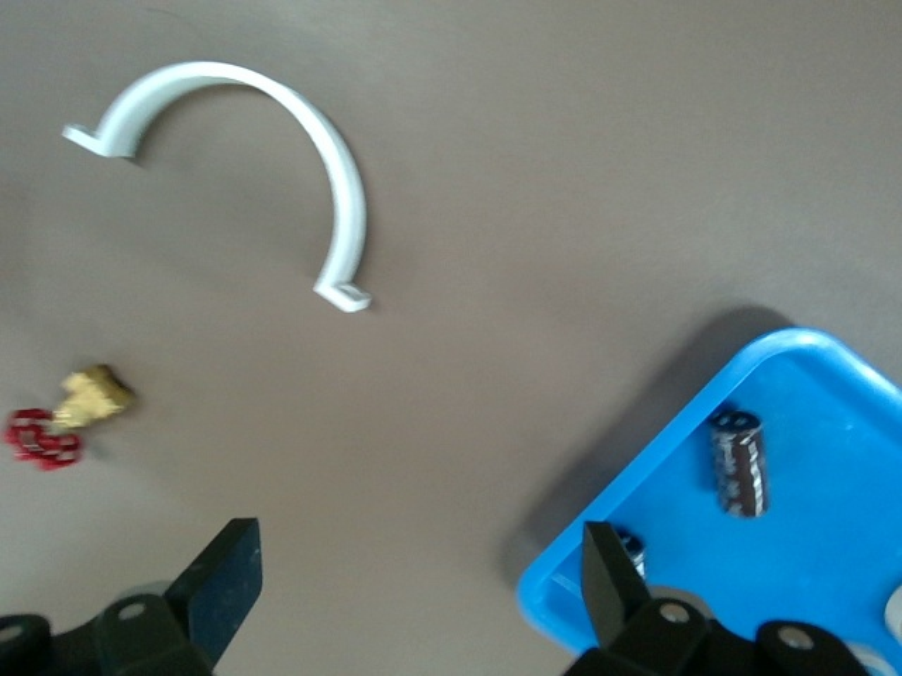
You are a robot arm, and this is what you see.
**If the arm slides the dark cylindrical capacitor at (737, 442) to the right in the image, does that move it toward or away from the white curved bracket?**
away from

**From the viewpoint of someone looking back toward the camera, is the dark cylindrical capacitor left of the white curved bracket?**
yes

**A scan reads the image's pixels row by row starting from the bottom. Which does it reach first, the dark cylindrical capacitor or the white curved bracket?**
the dark cylindrical capacitor

